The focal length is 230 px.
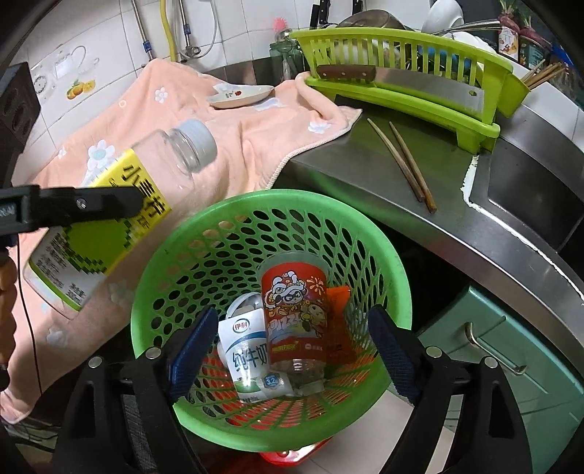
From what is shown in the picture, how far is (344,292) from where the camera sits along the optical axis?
0.28 m

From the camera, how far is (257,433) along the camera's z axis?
12.0cm

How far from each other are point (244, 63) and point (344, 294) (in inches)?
29.90

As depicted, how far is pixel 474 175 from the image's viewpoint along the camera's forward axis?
214mm

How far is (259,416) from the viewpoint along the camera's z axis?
0.17 m

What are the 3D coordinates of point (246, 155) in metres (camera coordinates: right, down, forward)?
(-0.063, -0.129, 0.289)

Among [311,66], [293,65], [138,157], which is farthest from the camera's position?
[293,65]

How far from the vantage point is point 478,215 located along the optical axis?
0.569ft

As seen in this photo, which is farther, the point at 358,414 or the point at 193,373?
the point at 358,414

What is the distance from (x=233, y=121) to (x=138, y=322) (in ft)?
1.27

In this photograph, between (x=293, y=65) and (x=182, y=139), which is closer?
(x=182, y=139)

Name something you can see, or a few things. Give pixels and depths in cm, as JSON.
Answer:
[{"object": "bottle", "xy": [100, 242], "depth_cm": 9.8}, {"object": "basket", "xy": [380, 255], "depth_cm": 20.4}, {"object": "orange wrapper", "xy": [338, 325], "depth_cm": 27.1}, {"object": "white milk pouch", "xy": [248, 354], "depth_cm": 23.4}, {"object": "red cartoon-print cup", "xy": [294, 306], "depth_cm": 21.6}]

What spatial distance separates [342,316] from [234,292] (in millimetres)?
180

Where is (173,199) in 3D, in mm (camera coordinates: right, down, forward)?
(-74, -31, 126)

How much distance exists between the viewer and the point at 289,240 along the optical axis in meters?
0.31

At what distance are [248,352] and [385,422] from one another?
26.2 centimetres

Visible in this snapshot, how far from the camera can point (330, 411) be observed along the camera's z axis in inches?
5.16

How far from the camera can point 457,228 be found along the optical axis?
0.17 m
